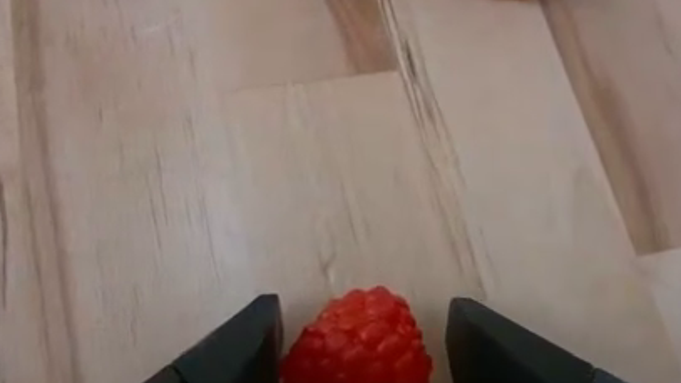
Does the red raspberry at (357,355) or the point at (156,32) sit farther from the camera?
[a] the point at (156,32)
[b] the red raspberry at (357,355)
[a]
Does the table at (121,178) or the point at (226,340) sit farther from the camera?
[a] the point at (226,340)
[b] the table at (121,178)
[b]
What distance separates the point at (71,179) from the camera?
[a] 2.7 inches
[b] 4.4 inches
[b]
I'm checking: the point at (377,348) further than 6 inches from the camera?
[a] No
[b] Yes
[a]
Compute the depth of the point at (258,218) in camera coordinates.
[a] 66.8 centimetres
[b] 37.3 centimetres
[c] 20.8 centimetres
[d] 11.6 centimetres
[d]
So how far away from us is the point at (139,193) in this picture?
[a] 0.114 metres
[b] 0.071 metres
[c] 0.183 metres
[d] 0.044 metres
[a]
